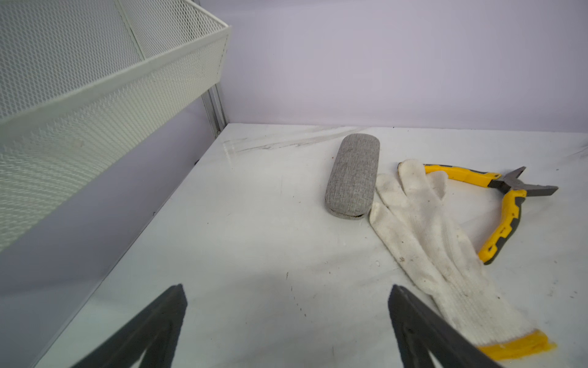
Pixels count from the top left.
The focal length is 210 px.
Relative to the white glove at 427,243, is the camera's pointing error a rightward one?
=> no
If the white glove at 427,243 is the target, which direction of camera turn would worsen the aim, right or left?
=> left
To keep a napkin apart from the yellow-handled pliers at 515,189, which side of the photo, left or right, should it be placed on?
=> left
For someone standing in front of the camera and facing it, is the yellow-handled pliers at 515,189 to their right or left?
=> left
